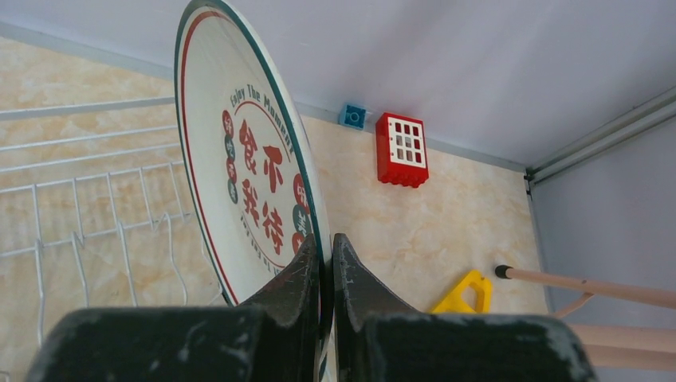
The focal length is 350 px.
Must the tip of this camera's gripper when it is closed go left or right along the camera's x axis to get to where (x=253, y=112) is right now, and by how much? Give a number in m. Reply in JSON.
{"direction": "left", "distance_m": 0.040}

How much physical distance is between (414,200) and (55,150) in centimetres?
43.5

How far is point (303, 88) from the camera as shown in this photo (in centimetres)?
48.6

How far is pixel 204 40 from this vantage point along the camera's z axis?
0.606 feet

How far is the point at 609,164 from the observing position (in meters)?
0.519

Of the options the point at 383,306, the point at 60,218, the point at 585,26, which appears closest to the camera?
the point at 383,306

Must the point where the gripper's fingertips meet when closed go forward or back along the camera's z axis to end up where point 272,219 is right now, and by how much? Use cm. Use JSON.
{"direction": "forward", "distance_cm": 4.4}

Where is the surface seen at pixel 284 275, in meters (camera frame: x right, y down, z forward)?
(-0.015, 0.023, 0.097)

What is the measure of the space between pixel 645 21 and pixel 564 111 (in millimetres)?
146

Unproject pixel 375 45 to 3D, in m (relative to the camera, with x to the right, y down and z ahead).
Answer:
(0.045, -0.179, 0.416)

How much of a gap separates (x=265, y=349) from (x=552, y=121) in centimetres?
60.3

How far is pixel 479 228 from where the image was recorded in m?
0.515

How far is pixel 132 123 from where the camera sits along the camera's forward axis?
15.79 inches

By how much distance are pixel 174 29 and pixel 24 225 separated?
261 mm

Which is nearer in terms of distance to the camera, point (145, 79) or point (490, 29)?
point (490, 29)

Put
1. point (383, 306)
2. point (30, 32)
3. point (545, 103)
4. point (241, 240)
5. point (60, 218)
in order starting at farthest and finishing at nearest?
1. point (545, 103)
2. point (30, 32)
3. point (60, 218)
4. point (241, 240)
5. point (383, 306)

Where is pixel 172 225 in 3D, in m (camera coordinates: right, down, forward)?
(-0.180, 0.035, 0.374)

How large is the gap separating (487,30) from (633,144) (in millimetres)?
300

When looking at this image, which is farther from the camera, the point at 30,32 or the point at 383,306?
the point at 30,32

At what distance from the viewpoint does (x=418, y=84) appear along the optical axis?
0.470 m

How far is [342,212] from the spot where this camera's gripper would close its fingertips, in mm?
300

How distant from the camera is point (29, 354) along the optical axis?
0.294 m

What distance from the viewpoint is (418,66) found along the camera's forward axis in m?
0.442

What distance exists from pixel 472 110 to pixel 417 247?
22.2 centimetres

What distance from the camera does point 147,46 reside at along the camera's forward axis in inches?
16.82

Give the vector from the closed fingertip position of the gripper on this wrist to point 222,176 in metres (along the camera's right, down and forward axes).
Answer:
(-0.075, -0.032, 0.088)

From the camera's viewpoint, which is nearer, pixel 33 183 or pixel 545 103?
pixel 33 183
